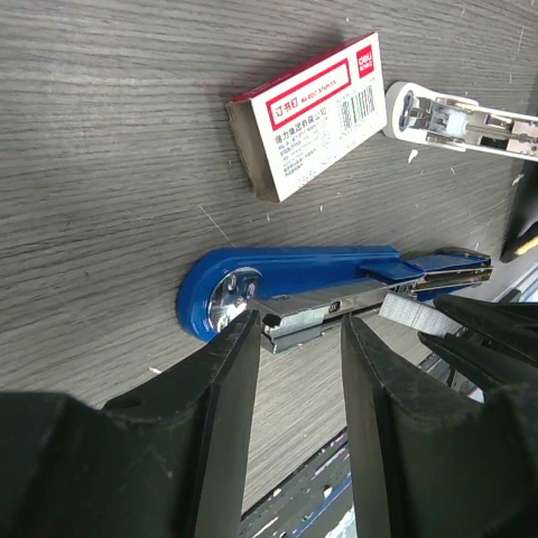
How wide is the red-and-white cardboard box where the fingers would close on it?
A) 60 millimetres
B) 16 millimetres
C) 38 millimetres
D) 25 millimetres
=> C) 38 millimetres
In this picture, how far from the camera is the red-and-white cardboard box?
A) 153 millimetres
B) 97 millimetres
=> A) 153 millimetres
